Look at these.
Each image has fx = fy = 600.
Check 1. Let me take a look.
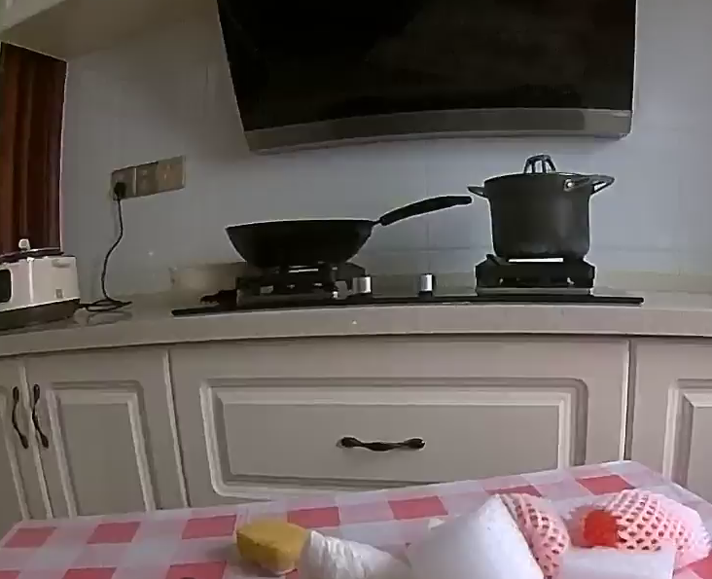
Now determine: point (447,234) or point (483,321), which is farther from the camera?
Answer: Point (447,234)
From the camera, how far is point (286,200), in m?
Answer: About 1.54 m
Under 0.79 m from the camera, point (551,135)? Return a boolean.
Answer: False
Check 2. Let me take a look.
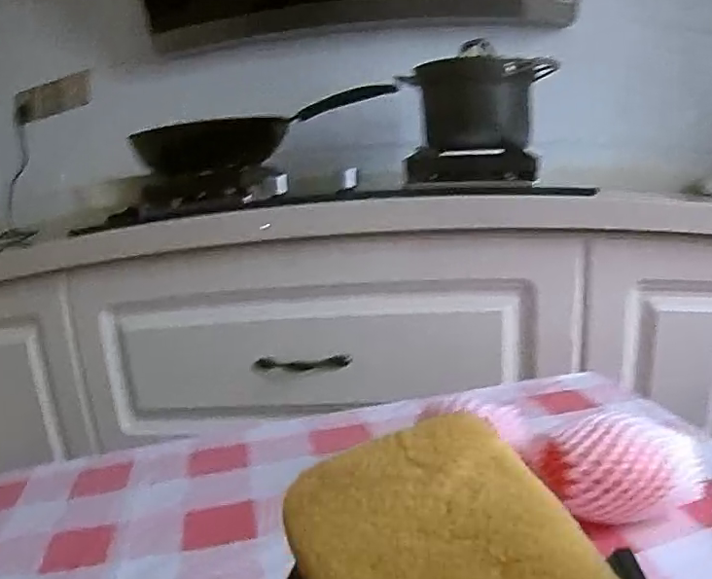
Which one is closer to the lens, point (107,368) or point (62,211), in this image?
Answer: Point (107,368)
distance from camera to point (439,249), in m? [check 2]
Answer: About 0.75 m
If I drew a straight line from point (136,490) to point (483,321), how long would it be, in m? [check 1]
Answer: About 0.72 m
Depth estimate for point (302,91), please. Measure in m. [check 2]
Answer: About 1.30 m
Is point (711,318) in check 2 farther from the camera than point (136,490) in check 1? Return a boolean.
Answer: False
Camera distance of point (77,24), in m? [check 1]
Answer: About 1.48 m
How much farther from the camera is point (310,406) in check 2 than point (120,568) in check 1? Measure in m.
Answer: 0.32 m
